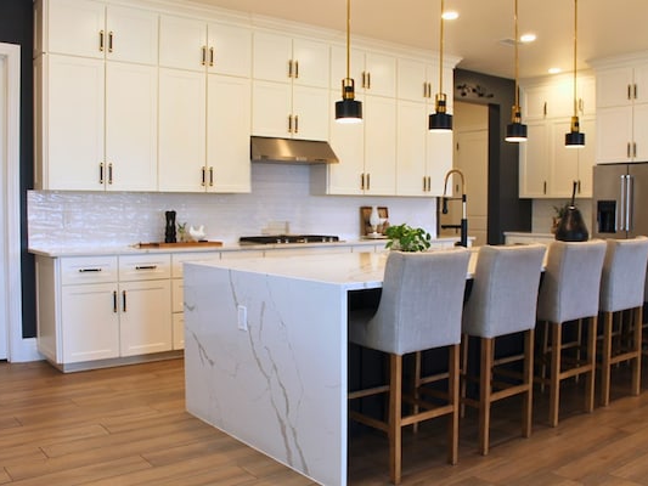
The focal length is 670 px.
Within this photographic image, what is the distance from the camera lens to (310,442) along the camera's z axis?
9.81ft

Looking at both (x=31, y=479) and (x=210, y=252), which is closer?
(x=31, y=479)

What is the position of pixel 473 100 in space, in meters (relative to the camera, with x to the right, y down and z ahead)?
(1.78, -1.70, 7.96)

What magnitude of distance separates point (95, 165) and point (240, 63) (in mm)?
1535

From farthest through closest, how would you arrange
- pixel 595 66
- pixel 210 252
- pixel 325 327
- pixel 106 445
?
pixel 595 66, pixel 210 252, pixel 106 445, pixel 325 327

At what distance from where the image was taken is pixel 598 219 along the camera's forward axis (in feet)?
24.4

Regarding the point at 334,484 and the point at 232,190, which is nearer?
the point at 334,484

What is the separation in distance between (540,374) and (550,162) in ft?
14.7

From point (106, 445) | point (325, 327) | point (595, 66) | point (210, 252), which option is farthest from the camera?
point (595, 66)

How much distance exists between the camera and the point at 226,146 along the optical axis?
5754 millimetres

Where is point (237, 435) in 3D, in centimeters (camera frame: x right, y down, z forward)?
(-45, 101, 353)

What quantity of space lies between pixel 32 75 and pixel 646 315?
5.11 meters

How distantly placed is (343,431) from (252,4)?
3870 mm

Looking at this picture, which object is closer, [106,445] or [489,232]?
[106,445]

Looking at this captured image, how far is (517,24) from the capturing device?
19.6 feet

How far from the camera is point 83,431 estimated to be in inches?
144

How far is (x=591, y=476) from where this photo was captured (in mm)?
2991

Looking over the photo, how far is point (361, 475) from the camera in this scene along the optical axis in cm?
305

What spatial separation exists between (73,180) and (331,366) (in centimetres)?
307

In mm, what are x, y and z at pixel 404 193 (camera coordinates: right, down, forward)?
(843, -517, 7048)

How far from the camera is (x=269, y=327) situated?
10.5ft

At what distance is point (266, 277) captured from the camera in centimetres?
320

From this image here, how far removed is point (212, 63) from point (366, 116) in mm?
1727
